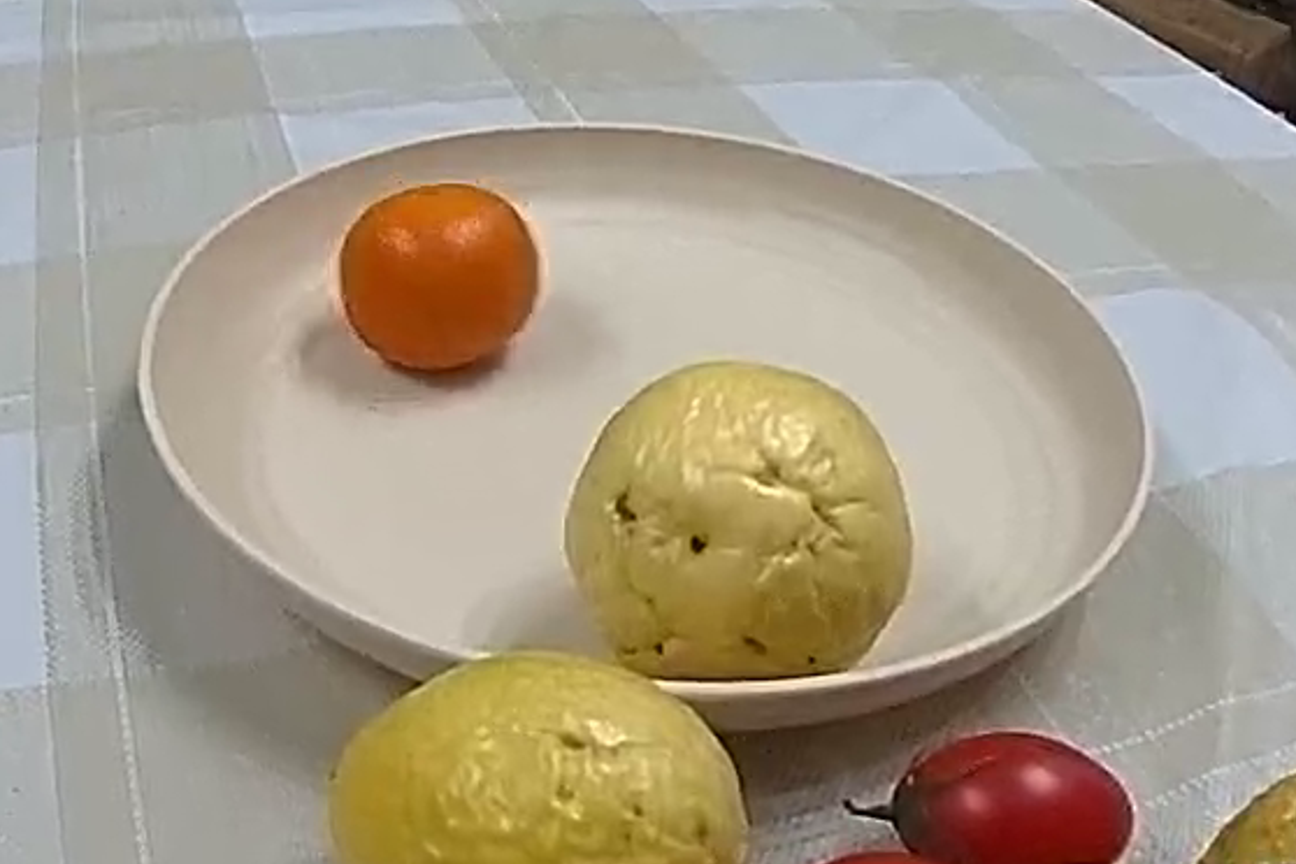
With the gripper camera fixed, should the small orange seen at (x=442, y=275) be shifted right or left to centre it horizontally?
right
For the large wrinkled yellow fruit seen at (x=540, y=837) to reach the small orange seen at (x=442, y=275), which depth direction relative to the camera is needed: farther or closer?
farther
Robot gripper fingers open to 100 millimetres: is the small orange seen at (x=442, y=275) too wide to fit between them? Return a boolean.
false
Image question: is the small orange seen at (x=442, y=275) up or down from the large wrinkled yellow fruit seen at (x=540, y=837)?
up
